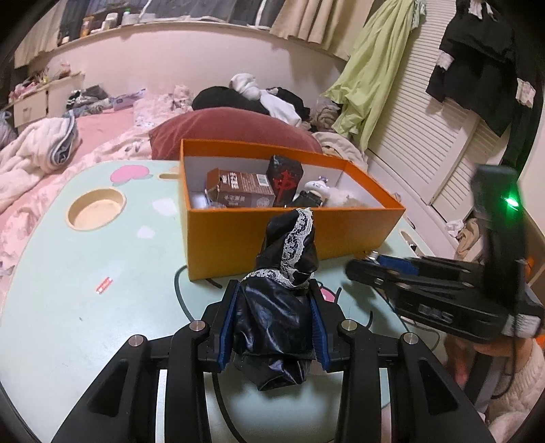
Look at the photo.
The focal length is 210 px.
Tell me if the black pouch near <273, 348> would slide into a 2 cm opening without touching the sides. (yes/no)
No.
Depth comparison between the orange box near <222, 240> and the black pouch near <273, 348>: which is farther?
The orange box, by depth.
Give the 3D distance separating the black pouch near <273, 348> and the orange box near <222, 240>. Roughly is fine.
Just about 0.08 m.
